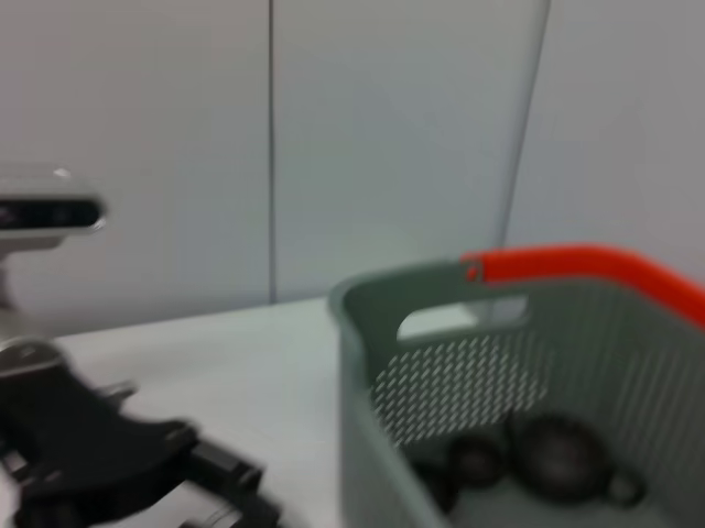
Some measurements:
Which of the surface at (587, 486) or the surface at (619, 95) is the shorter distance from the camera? surface at (587, 486)
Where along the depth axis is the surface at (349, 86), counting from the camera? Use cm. 70.1
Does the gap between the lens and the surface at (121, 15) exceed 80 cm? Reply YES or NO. NO
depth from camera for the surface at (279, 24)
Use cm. 64.9
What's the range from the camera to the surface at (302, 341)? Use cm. 69.2
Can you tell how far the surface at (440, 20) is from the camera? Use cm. 69.7
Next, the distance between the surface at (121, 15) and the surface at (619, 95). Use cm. 47.4
